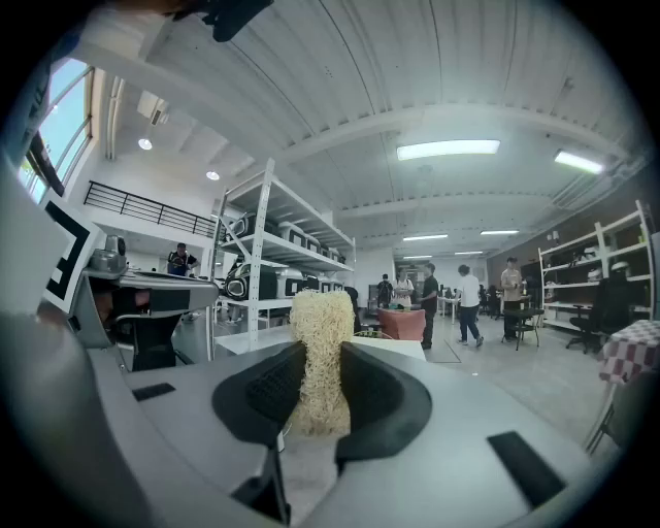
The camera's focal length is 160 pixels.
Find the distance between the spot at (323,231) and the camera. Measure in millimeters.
I'd say 2017 mm.
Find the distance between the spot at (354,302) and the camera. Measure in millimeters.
I'd say 2054 mm.
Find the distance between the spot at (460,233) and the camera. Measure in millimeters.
I'd say 4064 mm.
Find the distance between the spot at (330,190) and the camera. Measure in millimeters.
I'd say 2767 mm.
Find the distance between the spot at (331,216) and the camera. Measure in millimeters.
I'd say 3005 mm.
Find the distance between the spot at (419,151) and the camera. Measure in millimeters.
I'd say 1298 mm.
